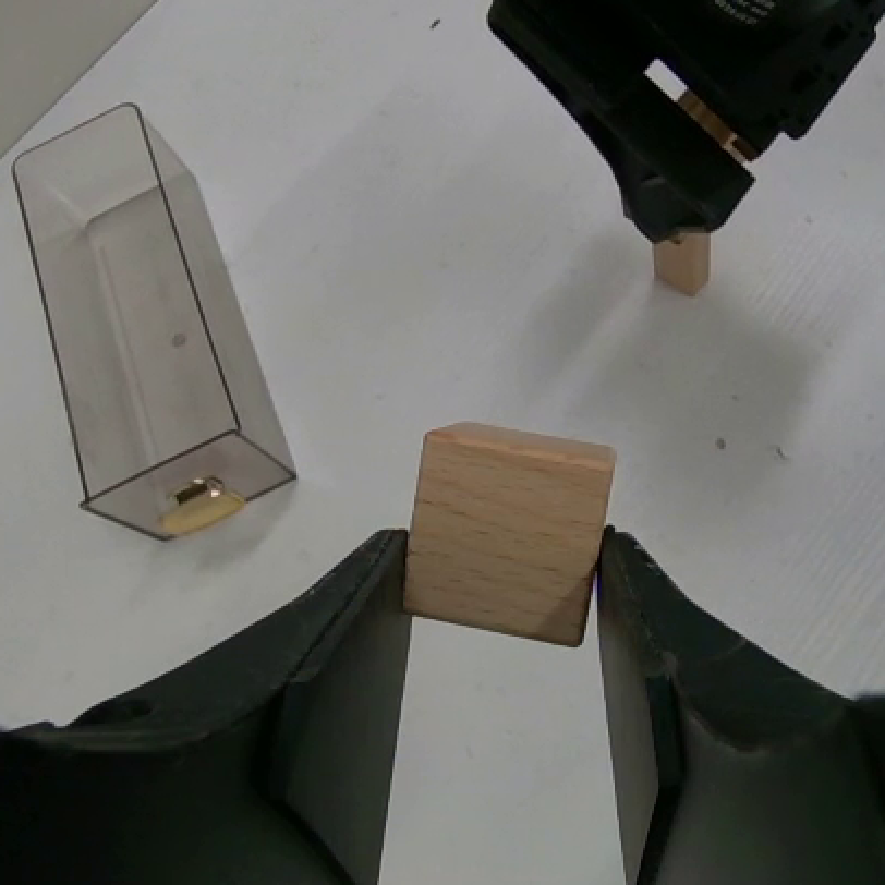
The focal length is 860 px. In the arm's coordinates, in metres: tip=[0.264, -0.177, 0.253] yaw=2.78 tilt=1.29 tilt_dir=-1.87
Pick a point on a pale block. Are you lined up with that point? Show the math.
Pale block: pixel (511, 532)
Spot straight below the gripper: (500, 549)
Error right in the picture: about 0.005 m
Error up in the picture: about -0.002 m
Picture right, in the arm's axes = (cos(yaw), sin(yaw)) = (cos(2.78), sin(2.78)) = (-0.935, 0.354)
Picture up, in the arm's axes = (-sin(yaw), cos(yaw)) = (-0.354, -0.935)
Move = error right * picture right + error up * picture up = 0.005 * (-0.935, 0.354) + (-0.002) * (-0.354, -0.935) = (-0.004, 0.004) m
Goal = tip + move = (0.264, -0.177) + (-0.004, 0.004) = (0.260, -0.173) m
Distance to move = sqrt((-0.004)^2 + 0.004^2) = 0.006 m
Lined up (within 0.02 m)? 0.006 < 0.02, so yes
